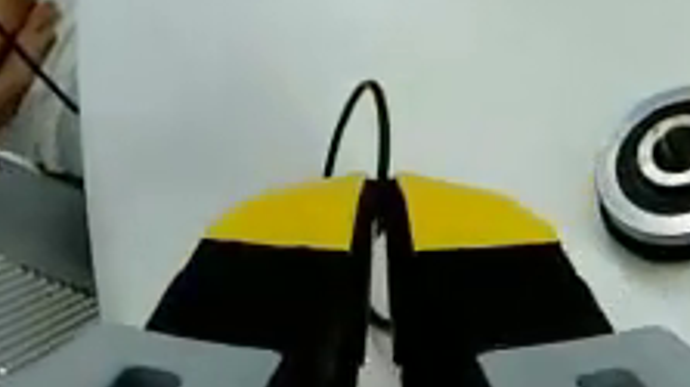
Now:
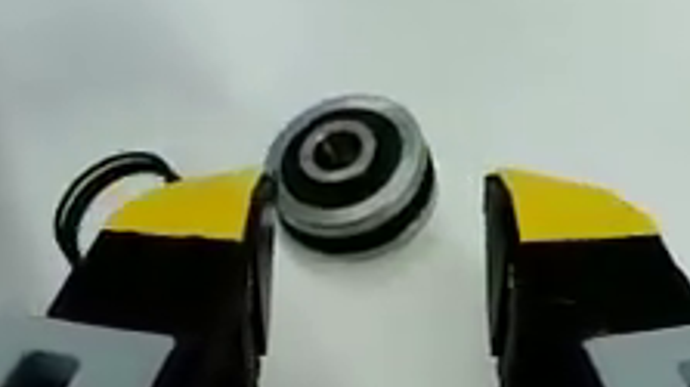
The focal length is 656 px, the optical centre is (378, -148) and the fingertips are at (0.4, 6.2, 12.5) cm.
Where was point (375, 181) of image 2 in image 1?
out of view
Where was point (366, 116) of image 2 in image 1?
out of view
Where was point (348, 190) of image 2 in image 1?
[688, 193]
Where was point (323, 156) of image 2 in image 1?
[661, 157]
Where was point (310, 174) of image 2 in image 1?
[651, 177]
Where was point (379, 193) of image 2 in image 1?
out of view
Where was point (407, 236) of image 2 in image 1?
out of view
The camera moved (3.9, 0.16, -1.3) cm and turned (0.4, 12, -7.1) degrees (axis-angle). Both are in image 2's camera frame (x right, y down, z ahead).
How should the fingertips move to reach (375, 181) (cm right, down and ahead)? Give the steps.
Same point in image 1: out of view, so can't triangulate
Depth by eye ≈ 13.8 cm
Right of the camera ≈ -0.1 cm
Down from the camera ≈ 7.6 cm
Offset = (right, down, depth) − fingertips = (-0.1, 7.6, 13.8) − (0.4, 6.2, 12.5) = (-0.5, 1.4, 1.3) cm
If I closed now, would that point be between the fingertips? maybe
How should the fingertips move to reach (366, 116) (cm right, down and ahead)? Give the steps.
Same point in image 1: out of view, so can't triangulate
Depth by eye ≈ 15.5 cm
Right of the camera ≈ -0.3 cm
Down from the camera ≈ 6.6 cm
Offset = (right, down, depth) − fingertips = (-0.3, 6.6, 15.5) − (0.4, 6.2, 12.5) = (-0.7, 0.4, 3.0) cm
If I closed now, would that point be between the fingertips? no
